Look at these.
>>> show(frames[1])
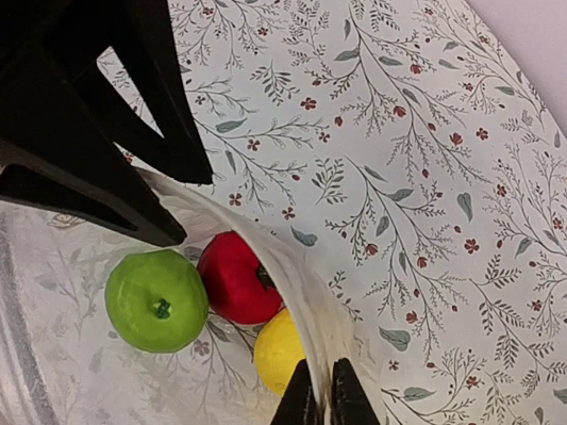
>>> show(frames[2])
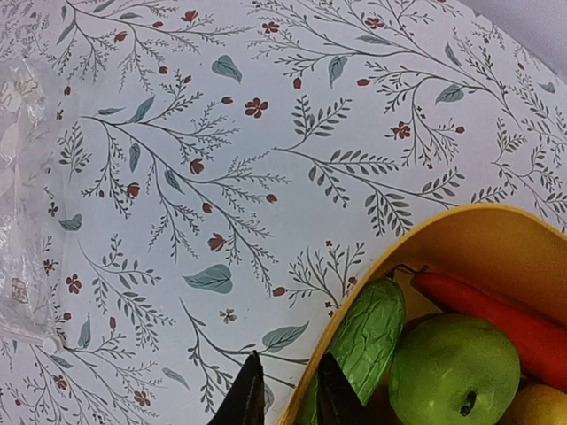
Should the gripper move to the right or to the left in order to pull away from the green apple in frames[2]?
Left

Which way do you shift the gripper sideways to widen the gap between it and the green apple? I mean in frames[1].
Right

